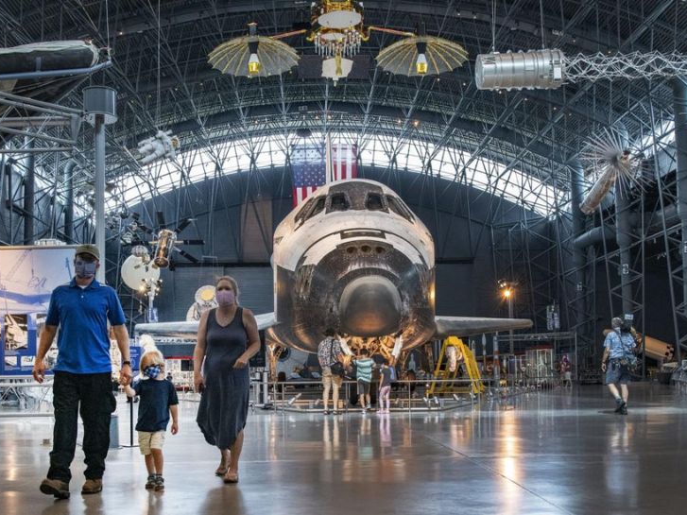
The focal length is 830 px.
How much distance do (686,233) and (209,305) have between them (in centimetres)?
1595

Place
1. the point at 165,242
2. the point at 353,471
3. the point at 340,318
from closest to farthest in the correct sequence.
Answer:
1. the point at 353,471
2. the point at 340,318
3. the point at 165,242

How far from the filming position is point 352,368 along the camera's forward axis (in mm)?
12078

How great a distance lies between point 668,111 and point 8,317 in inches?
1000

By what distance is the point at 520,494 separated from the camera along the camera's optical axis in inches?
162

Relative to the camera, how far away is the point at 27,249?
785 cm

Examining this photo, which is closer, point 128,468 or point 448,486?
point 448,486

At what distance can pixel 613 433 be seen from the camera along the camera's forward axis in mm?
7832

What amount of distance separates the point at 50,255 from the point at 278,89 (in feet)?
102

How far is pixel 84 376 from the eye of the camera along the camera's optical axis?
185 inches

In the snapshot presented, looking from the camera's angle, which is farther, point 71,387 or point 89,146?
point 89,146

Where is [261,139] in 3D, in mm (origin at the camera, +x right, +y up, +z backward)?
(-4302, 6183, -43715)

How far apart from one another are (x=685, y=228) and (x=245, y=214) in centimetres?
2347

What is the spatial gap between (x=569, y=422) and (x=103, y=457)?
6159 millimetres

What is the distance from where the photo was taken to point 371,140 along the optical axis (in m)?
44.0

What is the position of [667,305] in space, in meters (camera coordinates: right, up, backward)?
(15.62, -2.32, -40.12)

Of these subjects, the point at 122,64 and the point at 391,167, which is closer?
the point at 122,64

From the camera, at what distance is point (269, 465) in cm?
564

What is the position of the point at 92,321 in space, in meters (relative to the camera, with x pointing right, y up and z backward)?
(-1.43, -0.37, -4.76)

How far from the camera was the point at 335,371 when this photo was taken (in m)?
11.7

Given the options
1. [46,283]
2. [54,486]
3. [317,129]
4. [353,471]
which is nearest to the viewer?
[54,486]

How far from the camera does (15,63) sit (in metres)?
6.62

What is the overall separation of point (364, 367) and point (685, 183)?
1831 centimetres
